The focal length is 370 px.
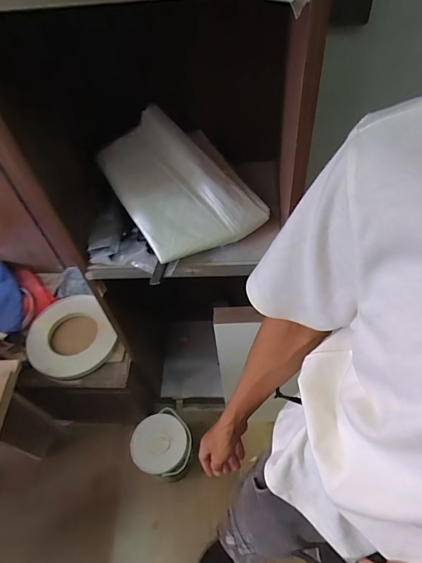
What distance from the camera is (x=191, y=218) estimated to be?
0.708 m

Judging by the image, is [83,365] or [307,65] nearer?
[307,65]

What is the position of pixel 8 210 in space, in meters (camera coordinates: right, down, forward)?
(-0.645, -0.226, 1.182)

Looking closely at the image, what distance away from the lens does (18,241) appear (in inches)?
49.08

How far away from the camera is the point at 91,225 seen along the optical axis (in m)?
0.755

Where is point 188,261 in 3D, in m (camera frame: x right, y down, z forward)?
(-0.045, -0.041, 0.736)

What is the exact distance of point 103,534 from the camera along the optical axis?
1.290 m

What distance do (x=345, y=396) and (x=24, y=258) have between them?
124.5 centimetres

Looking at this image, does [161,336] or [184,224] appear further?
[161,336]

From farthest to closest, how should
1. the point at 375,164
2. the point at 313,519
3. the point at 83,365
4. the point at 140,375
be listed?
the point at 140,375 > the point at 83,365 > the point at 313,519 > the point at 375,164

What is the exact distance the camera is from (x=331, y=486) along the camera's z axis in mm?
355

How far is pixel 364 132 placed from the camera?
8.02 inches

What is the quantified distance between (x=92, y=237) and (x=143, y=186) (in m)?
0.153

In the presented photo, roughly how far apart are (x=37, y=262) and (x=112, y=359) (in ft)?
1.587

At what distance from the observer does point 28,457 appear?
1276 mm

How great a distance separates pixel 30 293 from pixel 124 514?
2.844 ft

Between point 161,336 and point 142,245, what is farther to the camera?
point 161,336

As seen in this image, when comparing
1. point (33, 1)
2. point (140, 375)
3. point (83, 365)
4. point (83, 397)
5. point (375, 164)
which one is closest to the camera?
point (375, 164)

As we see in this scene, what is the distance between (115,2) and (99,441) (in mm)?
1418

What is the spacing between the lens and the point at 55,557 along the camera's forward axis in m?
1.200

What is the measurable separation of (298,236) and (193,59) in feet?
1.350

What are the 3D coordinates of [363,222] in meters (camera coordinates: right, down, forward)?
(0.086, -0.033, 0.205)

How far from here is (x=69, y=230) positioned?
2.350 ft
